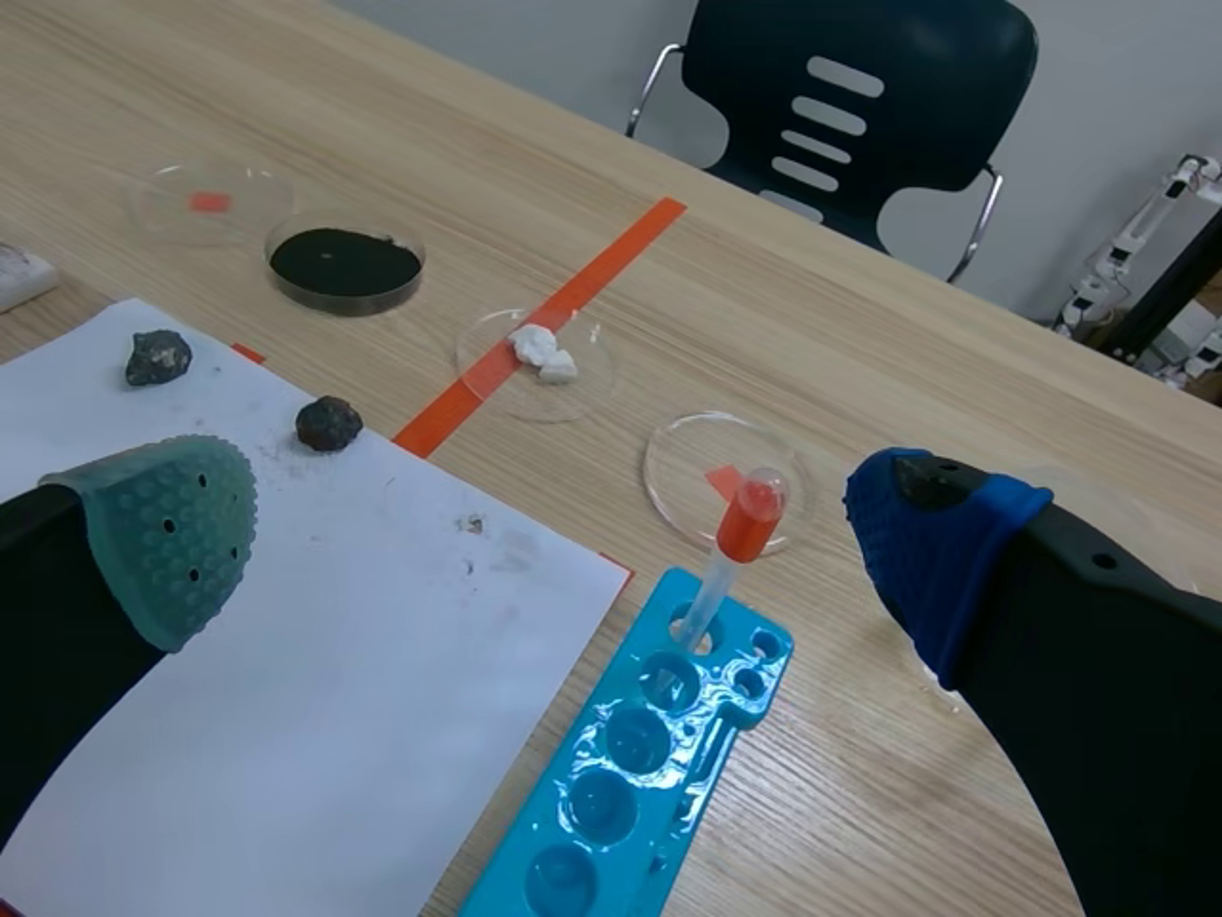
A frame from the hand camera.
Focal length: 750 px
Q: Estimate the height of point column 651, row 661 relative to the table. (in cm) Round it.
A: 3 cm
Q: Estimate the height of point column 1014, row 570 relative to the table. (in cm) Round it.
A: 22 cm
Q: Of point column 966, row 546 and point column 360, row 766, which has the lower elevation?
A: point column 360, row 766
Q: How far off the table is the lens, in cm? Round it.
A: 28 cm
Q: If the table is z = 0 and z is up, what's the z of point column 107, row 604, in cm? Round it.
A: 20 cm
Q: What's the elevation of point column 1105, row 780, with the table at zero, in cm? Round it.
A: 22 cm
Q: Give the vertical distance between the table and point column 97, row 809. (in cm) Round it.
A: 0 cm
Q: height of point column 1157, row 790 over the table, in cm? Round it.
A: 22 cm
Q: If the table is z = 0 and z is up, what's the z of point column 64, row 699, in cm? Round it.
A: 19 cm
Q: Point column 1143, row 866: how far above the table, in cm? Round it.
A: 22 cm
